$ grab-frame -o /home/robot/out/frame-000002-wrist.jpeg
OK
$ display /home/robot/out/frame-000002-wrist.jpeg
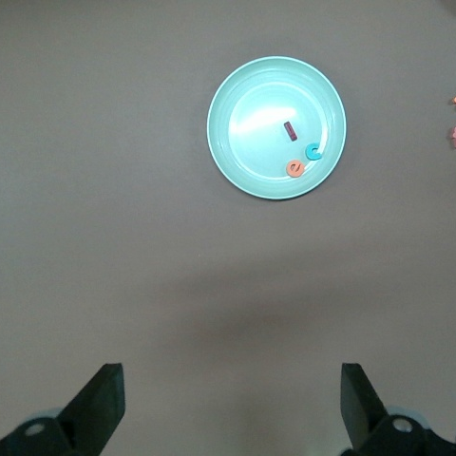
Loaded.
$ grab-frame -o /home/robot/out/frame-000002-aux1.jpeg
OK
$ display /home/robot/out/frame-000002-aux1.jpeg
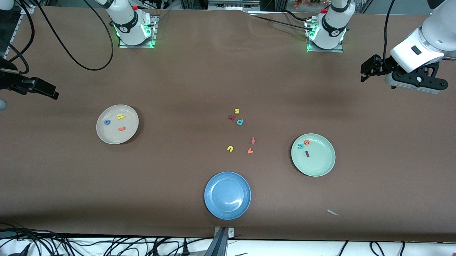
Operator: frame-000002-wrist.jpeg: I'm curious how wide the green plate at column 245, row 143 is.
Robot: 0.198 metres
